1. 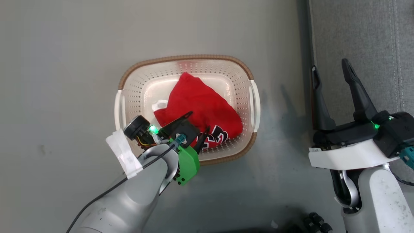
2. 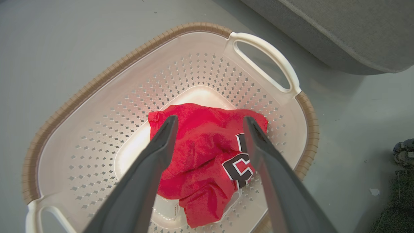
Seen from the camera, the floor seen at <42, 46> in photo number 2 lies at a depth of 345mm.
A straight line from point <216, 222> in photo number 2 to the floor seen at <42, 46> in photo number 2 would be 509mm long.
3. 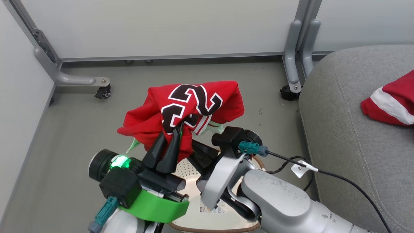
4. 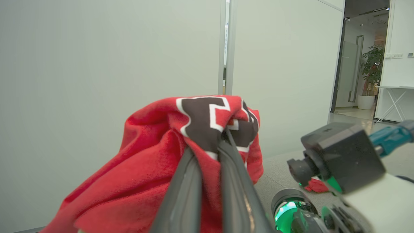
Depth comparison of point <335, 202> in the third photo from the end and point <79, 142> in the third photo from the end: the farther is point <335, 202> in the third photo from the end.
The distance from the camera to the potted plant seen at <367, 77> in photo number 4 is 3792mm.
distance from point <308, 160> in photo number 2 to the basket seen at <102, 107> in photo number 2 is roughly 257mm
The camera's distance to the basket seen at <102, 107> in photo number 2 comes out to 204mm.
